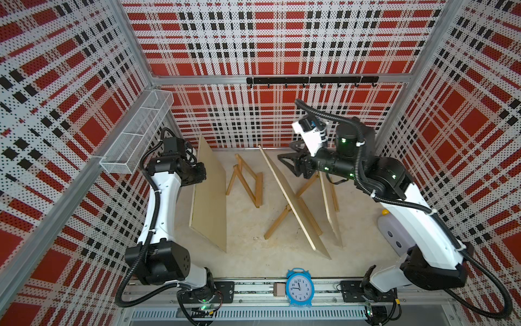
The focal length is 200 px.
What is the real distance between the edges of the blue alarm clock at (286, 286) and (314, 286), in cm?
10.2
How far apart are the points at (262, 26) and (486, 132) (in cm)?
84.2
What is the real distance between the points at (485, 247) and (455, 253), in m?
0.411
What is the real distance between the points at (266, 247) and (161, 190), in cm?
53.8
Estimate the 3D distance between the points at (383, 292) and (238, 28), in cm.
105.9
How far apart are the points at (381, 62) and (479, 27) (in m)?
0.298
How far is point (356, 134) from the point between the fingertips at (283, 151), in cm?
22.2
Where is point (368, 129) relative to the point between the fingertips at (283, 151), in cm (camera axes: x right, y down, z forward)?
14.9, -2.5, -18.2
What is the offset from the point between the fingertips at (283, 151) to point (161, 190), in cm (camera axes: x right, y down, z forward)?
-29.9, 10.1, -7.9
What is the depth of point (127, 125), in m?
0.728
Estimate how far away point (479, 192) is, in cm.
64.0
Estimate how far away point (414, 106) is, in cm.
93.0
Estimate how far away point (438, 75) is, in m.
0.795
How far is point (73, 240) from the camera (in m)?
0.567
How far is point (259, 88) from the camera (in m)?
0.972
